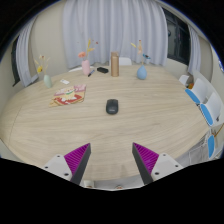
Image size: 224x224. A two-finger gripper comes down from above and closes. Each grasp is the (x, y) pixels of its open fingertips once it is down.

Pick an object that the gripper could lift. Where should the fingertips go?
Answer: [[104, 107], [120, 107]]

